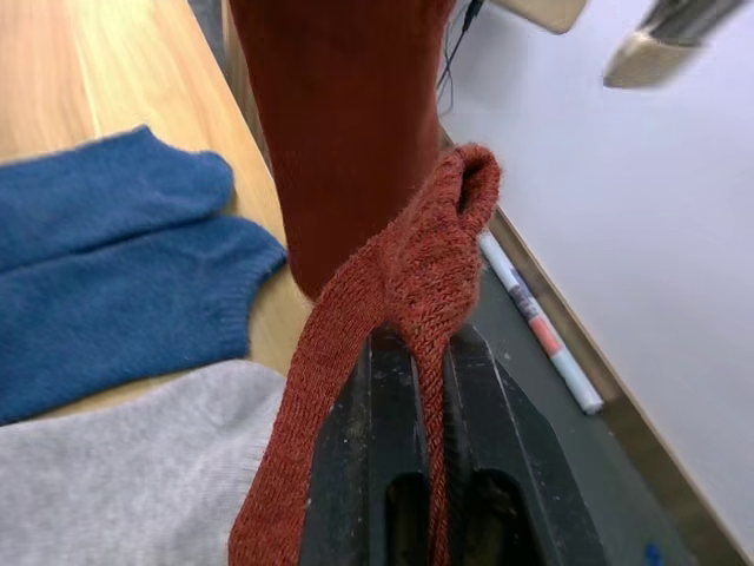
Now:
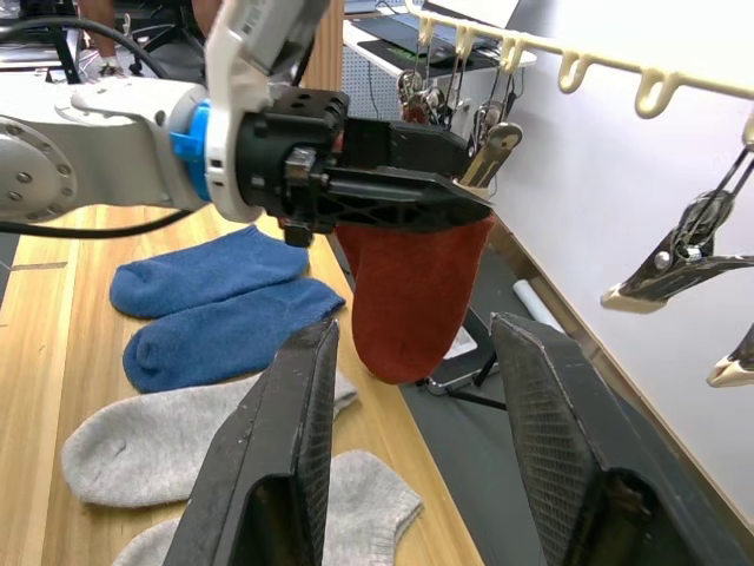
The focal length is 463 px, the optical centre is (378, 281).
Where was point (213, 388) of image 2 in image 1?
[66, 421]
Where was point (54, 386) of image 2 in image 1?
out of view
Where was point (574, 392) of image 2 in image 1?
on the gripper
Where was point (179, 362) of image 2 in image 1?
[1, 369]
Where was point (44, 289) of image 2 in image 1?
out of view
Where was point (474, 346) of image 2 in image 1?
hidden
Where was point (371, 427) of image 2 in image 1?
hidden
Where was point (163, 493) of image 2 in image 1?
out of view
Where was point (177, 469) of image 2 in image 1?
out of view
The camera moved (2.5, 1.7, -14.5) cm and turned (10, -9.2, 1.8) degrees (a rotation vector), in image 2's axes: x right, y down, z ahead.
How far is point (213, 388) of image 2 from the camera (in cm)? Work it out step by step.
In image 1: (66, 421)
Lens distortion: small
Without the rotation = (66, 421) rotated by (-10, 9.2, -1.8) degrees = (153, 506)
Shift in y = 506 - 388 = 118 px
Pixels from centre = 506 - 281 = 225 px
Depth = (focal length * move down - pixels from centre * move ahead) / shift = (463 * 1.7 - 225 * (-14.5)) / 118 = (787.1 - (-3262.5)) / 118 = 4049.6 / 118 = 34.3 cm
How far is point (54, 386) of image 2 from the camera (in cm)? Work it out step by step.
In image 1: out of view, so can't triangulate
Depth ~ 34.0 cm
